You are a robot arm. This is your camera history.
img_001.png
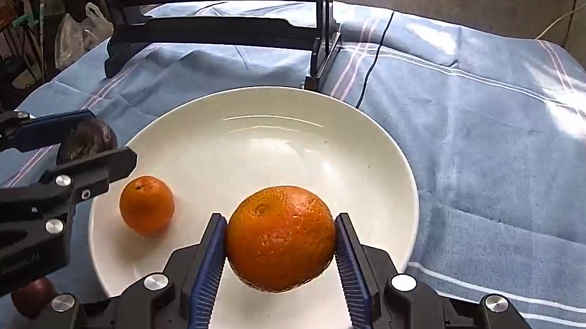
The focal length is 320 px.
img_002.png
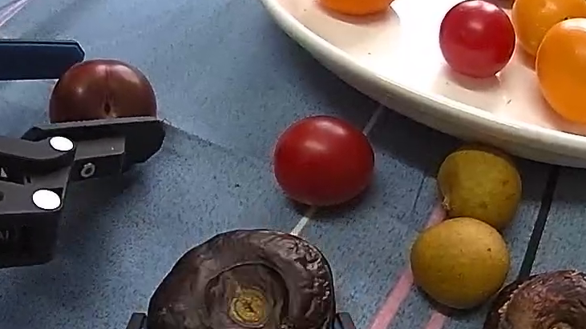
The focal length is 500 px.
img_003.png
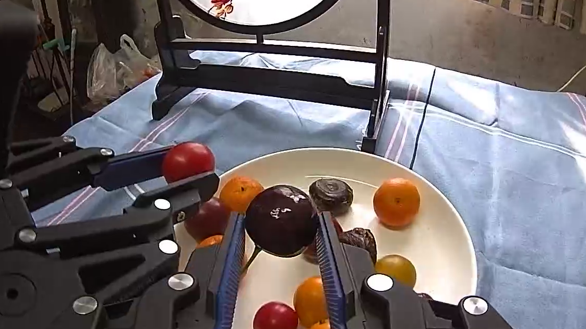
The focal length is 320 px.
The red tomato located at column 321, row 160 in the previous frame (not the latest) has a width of 3 centimeters.
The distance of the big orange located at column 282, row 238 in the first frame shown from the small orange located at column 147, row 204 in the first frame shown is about 15 centimeters.
